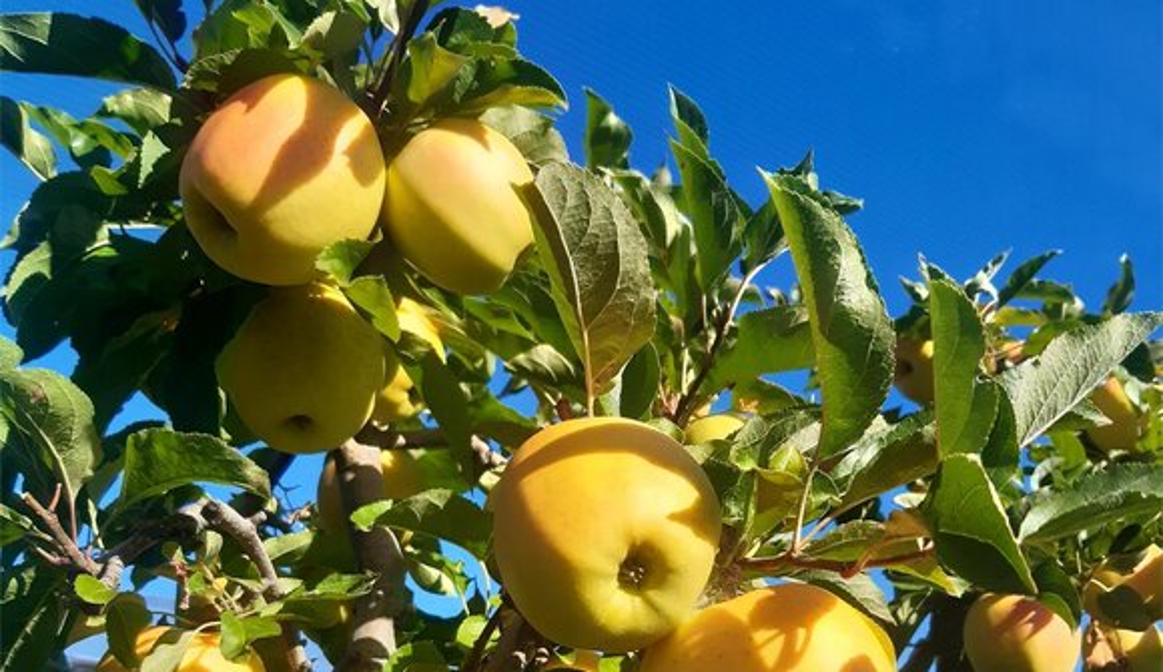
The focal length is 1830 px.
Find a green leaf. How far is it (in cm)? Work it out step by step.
Position in the image: (839, 313)
Edges: (799, 179), (863, 432)
Span in the image = sqrt((863 - 799)^2 + (432 - 179)^2) = 261 px
Actual span ≈ 8.5 cm
Depth = focal length * actual span / span in the image = 1830 * 8.5 / 261 = 59.6 cm
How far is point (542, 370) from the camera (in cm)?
73.9
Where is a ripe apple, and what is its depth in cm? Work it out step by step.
Position in the image: (604, 532)
Edges: (576, 420), (632, 648)
Span in the image = sqrt((632 - 576)^2 + (648 - 420)^2) = 235 px
Actual span ≈ 7.6 cm
Depth = focal length * actual span / span in the image = 1830 * 7.6 / 235 = 59.2 cm
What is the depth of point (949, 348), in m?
0.589
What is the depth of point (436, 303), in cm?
85.1
